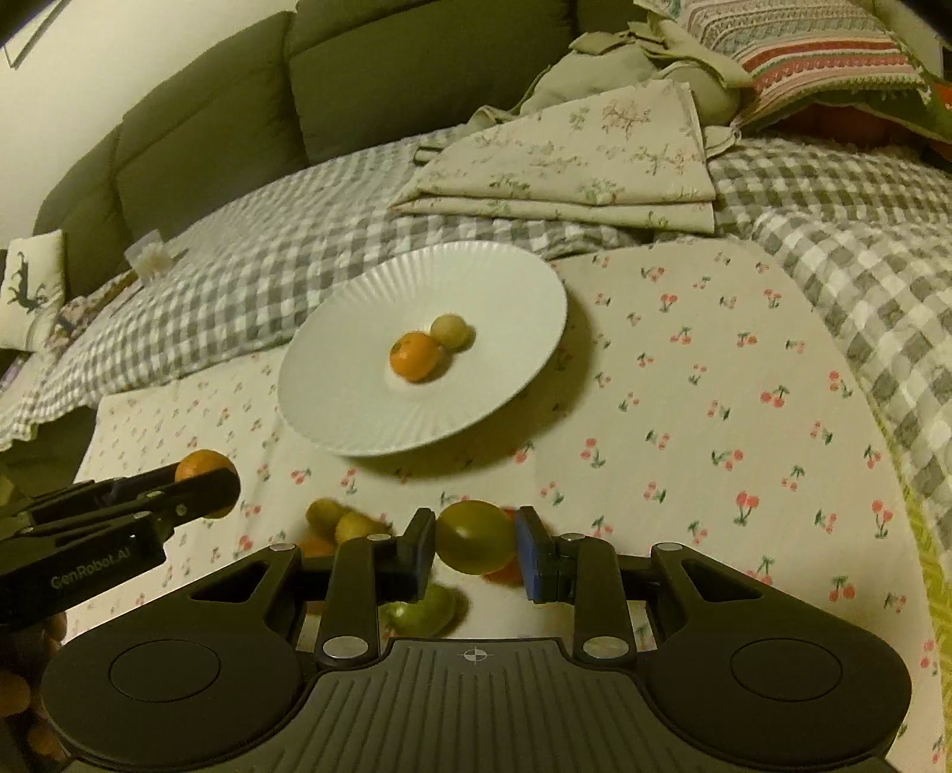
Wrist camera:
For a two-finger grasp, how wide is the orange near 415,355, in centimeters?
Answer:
3.2
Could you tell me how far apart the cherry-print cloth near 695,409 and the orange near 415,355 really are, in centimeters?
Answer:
18.3
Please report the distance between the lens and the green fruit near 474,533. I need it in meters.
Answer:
0.131
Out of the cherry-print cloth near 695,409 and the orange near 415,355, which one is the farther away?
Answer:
orange
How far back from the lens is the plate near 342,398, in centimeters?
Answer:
30.4
